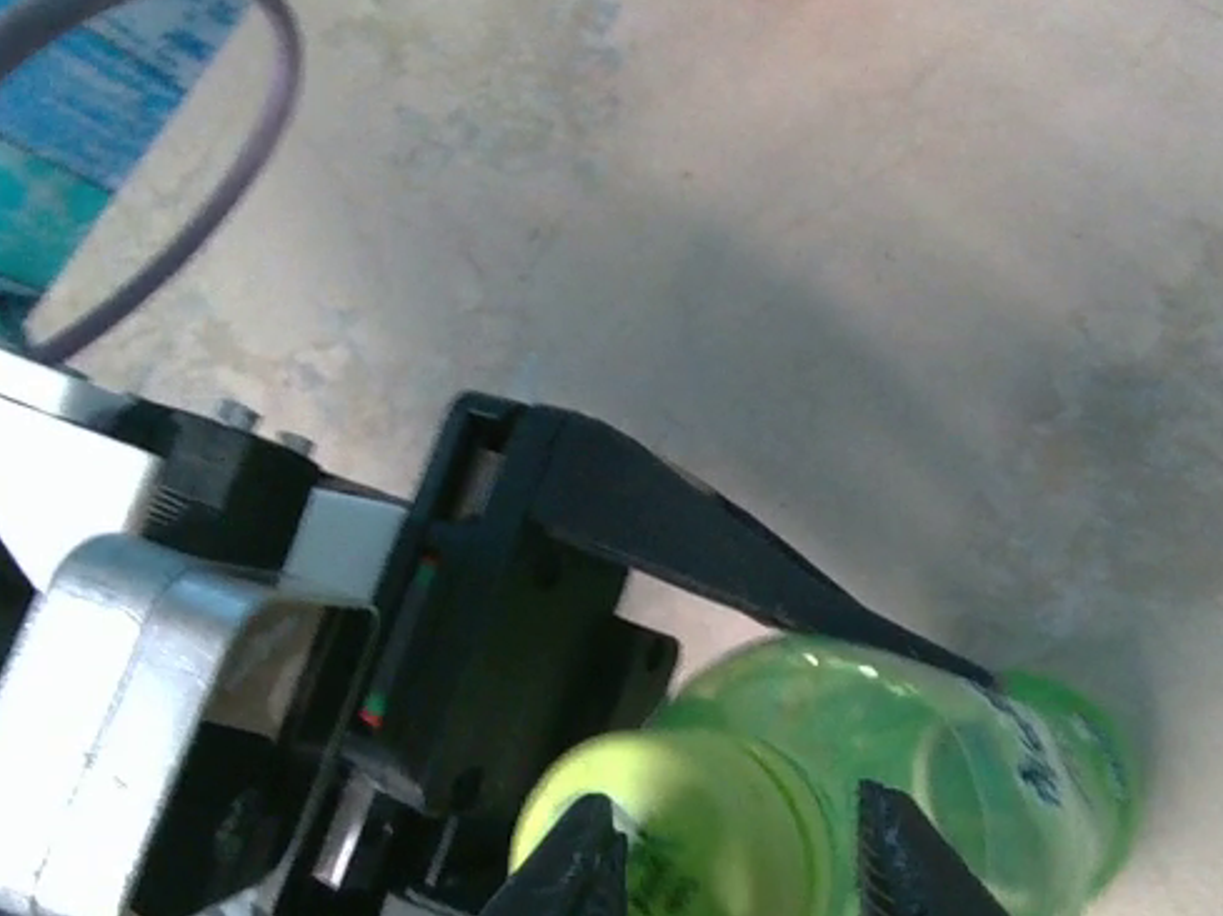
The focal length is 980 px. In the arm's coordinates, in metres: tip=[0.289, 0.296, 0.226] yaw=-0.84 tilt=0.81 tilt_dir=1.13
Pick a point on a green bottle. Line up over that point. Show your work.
Green bottle: at (731, 792)
Spot straight below the gripper: (743, 844)
Offset right in the image ≈ -0.001 m
Offset up in the image ≈ 0.005 m
Image right, in the arm's axes = (cos(yaw), sin(yaw)) = (cos(-0.84), sin(-0.84)) = (0.667, -0.745)
Image up, in the arm's axes = (-sin(yaw), cos(yaw)) = (0.745, 0.667)
Move = offset right × image right + offset up × image up = -0.001 × (0.667, -0.745) + 0.005 × (0.745, 0.667) = (0.003, 0.004) m
Goal = tip + move = (0.289, 0.296) + (0.003, 0.004) = (0.292, 0.300) m
Length of the move = √(0.003² + 0.004²) = 0.005 m
Lined up before the move (within 0.02 m)? 0.005 < 0.02, so yes
